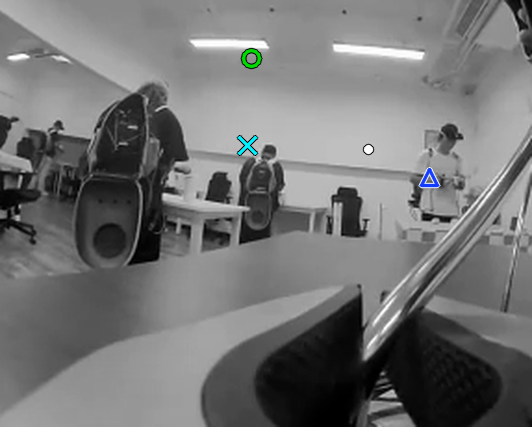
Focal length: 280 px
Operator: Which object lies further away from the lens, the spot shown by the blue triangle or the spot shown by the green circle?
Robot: spot shown by the green circle
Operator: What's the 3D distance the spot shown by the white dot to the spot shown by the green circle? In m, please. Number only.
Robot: 2.70
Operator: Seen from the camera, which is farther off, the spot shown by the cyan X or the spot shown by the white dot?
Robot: spot shown by the cyan X
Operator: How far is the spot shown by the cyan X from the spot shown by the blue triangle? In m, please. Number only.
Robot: 3.42
